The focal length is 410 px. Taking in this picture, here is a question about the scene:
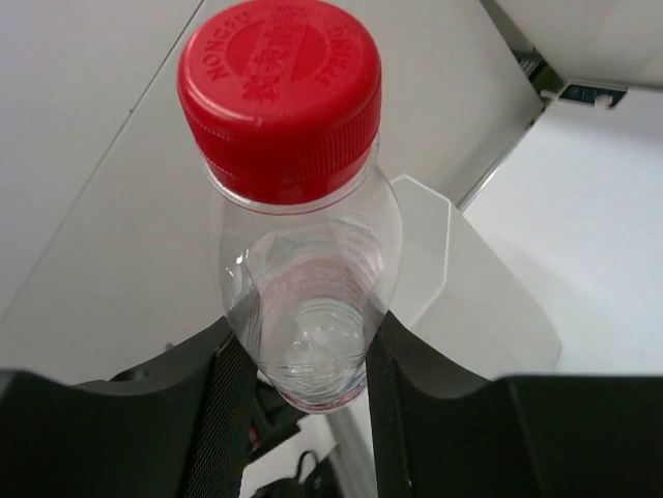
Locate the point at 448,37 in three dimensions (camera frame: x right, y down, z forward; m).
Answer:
(0.187, -0.350, 0.647)

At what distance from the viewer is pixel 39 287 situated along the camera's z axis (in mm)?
623

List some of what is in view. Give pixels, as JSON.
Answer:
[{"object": "clear bottle", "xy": [300, 259]}]

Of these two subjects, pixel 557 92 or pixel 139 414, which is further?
pixel 557 92

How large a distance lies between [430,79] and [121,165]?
19.79 inches

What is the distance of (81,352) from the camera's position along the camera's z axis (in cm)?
70.7

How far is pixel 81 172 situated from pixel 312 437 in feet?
1.989

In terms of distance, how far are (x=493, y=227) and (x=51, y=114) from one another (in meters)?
0.675

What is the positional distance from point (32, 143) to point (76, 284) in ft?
0.739

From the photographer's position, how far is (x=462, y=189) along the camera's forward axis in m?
0.817

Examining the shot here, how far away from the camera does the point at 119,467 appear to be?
2.08 inches

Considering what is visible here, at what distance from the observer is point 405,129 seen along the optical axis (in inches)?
27.78

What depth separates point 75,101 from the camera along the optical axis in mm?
515

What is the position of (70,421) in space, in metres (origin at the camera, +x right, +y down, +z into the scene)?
(-0.028, 0.018, 0.043)

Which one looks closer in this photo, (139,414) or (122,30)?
(139,414)

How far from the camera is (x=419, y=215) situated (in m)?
0.482

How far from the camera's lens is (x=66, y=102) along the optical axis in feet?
1.683
